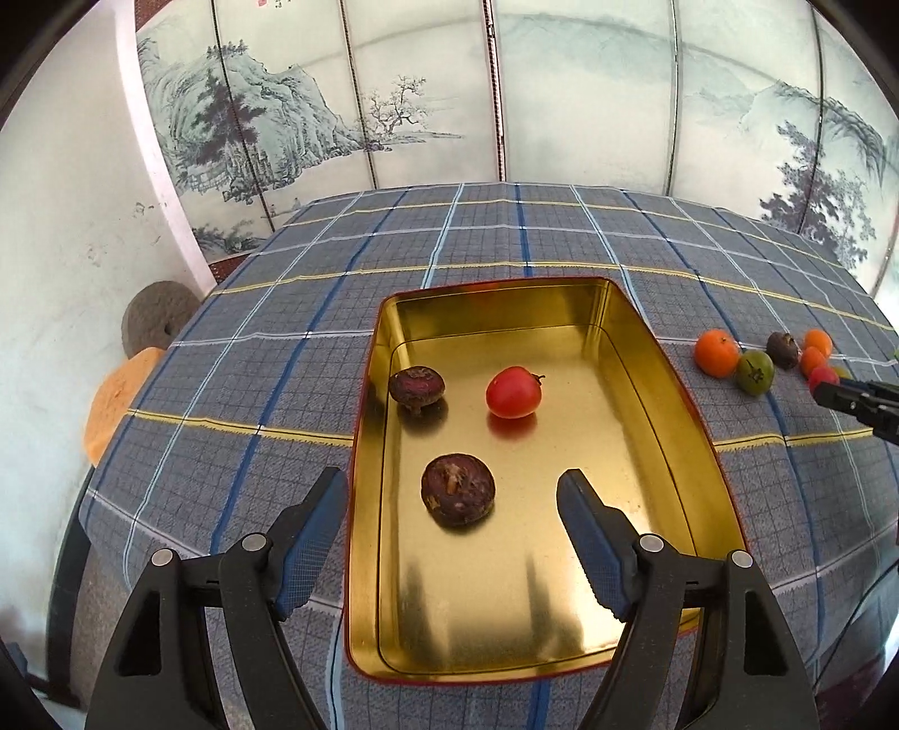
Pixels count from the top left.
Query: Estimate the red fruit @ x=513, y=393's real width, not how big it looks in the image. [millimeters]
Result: 33
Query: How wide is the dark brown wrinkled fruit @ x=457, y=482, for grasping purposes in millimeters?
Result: 37
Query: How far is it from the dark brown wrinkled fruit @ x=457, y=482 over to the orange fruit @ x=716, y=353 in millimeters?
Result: 214
